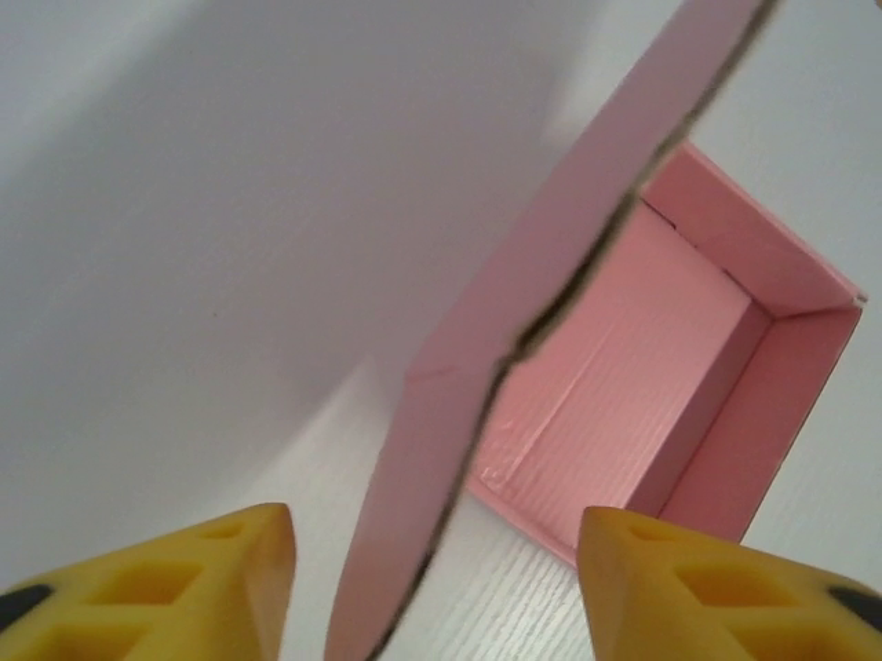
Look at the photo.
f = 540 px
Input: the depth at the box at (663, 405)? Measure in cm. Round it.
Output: 23 cm, roughly.
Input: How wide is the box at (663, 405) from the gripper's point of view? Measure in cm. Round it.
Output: Around 9 cm across.
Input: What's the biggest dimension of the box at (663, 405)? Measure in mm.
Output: My estimate is 155 mm.
